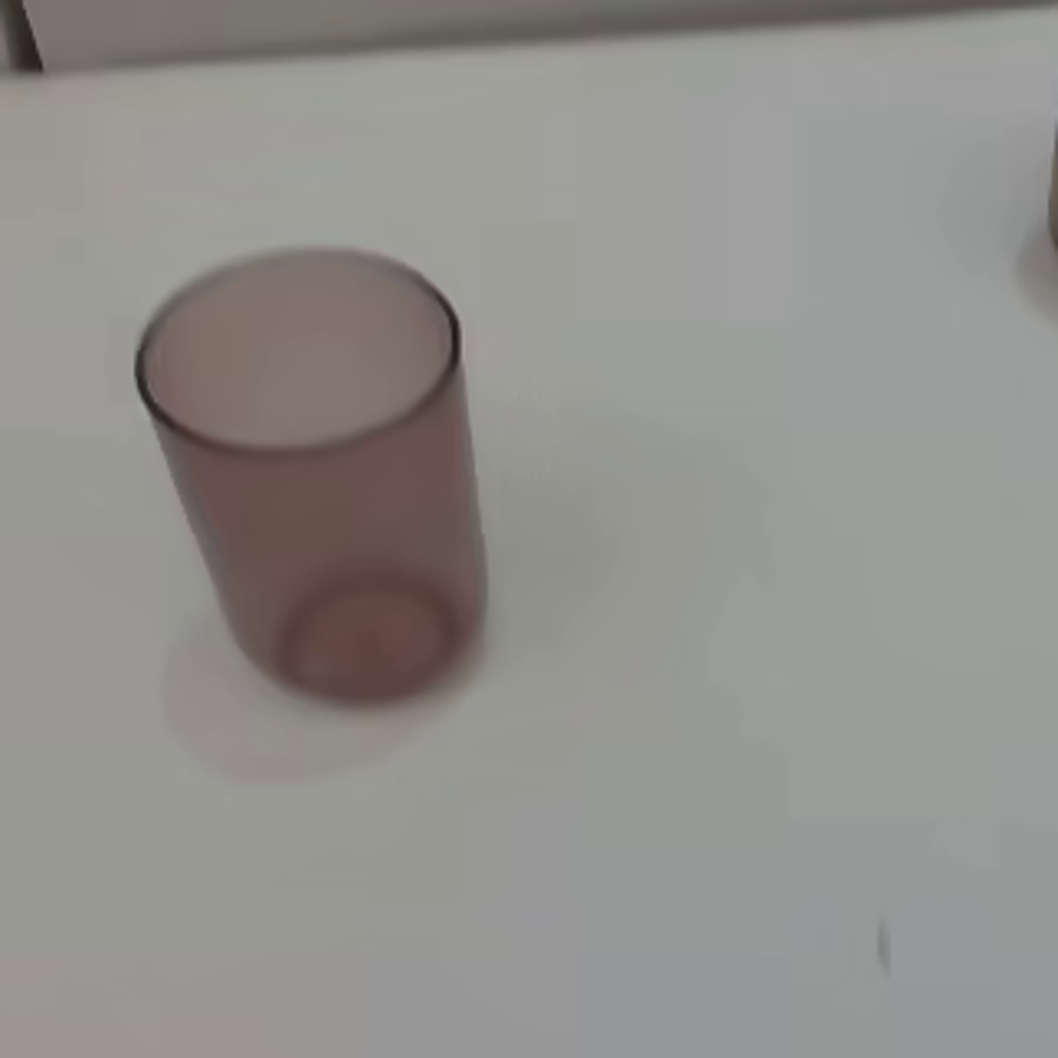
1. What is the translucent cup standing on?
A pale, plain surface
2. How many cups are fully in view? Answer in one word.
One
3. Can you estimate how wide the mauve cup at pixel (316, 473) actually is?
The mauve cup at pixel (316, 473): about 2.5 in.
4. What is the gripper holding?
No gripper is visible, and nothing is seen being held.
5. How long would the mauve cup at pixel (316, 473) be if I held it up to a ruler?
Approximately 4.1 in.
